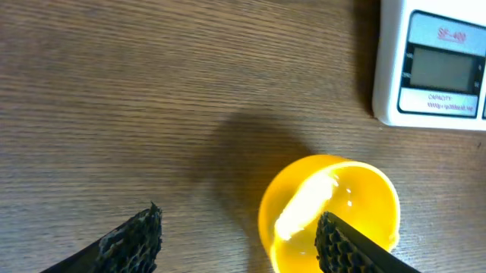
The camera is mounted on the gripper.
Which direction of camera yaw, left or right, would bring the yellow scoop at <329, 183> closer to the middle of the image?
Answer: right
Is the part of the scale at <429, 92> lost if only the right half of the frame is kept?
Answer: no
